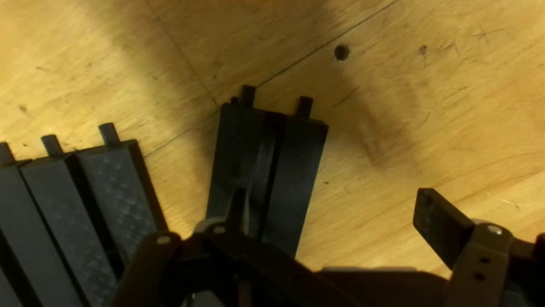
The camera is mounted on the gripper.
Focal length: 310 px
Depth of the point at [306, 292] from the viewer, in cm? No need to be exact.
=> 8 centimetres
How far is the wooden tabletop seen at [447, 107] located from the short extra stub seen at [234, 101], in cm? No need to be exact.
=> 14 centimetres
camera to the pegs seen at [304, 107] distance pls
Use cm. No need to be exact.
=> 19 centimetres
I need to know: is the point at [306, 252] over 40 centimetres from the camera? True or false?
=> false
what is distance of the short extra stub seen at [234, 101] to the camera
Use cm. No need to be exact.
=> 19 centimetres
